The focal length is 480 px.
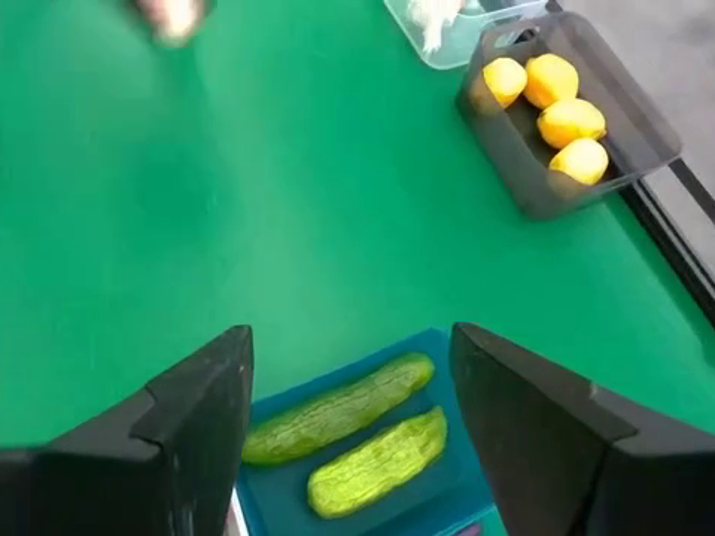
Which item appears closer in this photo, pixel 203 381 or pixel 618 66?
pixel 203 381

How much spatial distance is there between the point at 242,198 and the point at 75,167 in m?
0.165

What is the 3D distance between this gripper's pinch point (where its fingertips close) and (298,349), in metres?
0.322

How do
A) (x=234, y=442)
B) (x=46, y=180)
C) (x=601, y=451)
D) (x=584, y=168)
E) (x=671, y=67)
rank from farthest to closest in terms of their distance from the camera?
1. (x=671, y=67)
2. (x=584, y=168)
3. (x=46, y=180)
4. (x=234, y=442)
5. (x=601, y=451)

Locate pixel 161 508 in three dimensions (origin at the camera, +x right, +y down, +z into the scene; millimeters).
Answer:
(-23, 29, 55)

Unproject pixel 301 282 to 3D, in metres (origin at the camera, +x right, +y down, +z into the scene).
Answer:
(-0.053, 0.013, 0.448)

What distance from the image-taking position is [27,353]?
37.4cm

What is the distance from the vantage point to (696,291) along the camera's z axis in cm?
52.8

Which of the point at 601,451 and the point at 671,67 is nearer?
the point at 601,451

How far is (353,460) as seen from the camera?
1.187ft

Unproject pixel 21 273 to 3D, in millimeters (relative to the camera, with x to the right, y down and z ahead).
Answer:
(-296, 5, 397)

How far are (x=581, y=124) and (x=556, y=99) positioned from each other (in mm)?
45

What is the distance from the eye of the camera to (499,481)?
0.292ft

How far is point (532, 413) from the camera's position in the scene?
0.078m

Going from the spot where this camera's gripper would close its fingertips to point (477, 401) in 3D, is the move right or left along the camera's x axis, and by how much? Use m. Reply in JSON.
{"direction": "right", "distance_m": 0.023}

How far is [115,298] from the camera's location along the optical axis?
406mm

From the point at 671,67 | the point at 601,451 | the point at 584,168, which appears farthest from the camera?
the point at 671,67

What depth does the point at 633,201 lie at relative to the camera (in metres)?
0.556

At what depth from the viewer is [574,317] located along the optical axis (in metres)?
0.493

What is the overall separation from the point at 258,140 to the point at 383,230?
161mm

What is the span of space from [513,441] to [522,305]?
42.4 centimetres

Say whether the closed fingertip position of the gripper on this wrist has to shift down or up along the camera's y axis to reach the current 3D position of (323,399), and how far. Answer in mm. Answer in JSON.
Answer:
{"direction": "down", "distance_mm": 83}

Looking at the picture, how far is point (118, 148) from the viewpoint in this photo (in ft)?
1.515

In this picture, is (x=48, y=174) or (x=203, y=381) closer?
(x=203, y=381)

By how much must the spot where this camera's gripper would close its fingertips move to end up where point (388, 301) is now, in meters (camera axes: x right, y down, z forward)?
(0.027, 0.013, 0.349)

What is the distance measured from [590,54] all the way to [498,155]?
0.153 metres

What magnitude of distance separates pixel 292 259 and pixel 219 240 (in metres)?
0.071
